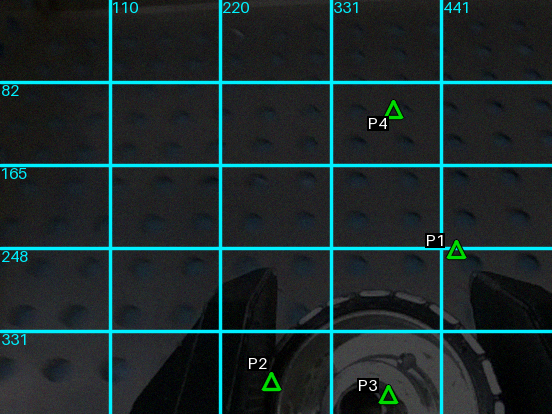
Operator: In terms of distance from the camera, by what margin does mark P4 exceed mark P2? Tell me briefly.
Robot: Mark P4 is 10.2 centimetres farther back.
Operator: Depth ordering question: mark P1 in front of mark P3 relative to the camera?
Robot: no
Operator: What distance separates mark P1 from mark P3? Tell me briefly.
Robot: They're about 7.9 centimetres apart.
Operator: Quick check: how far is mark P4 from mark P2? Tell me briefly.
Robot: ~12.5 centimetres
